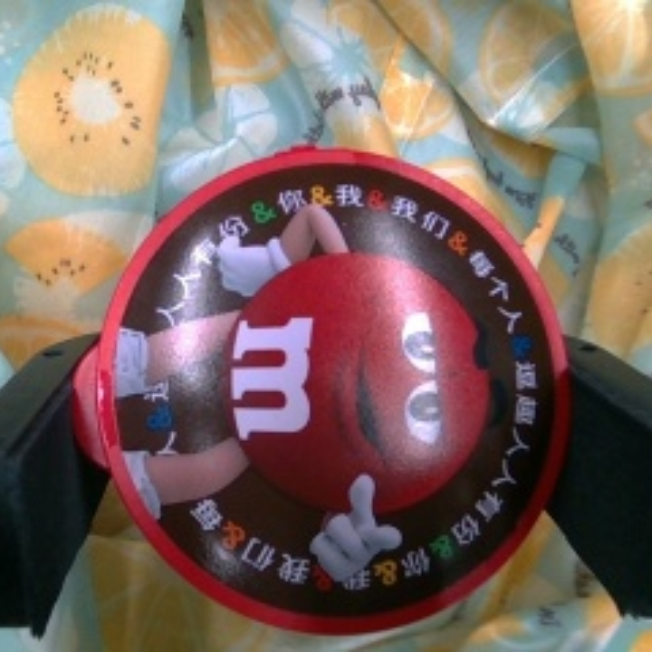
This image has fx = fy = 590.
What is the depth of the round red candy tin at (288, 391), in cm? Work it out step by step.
True span ≈ 6.4 cm
Opposite edges: (99, 391), (566, 391)
Span in pixels = 566 - 99 = 467 px
Distance from the camera = focal length · true span / span in pixels = 590 · 6.4 / 467 = 8.1 cm
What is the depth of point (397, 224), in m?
0.080
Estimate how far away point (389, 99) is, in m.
0.175
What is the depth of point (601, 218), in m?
0.178
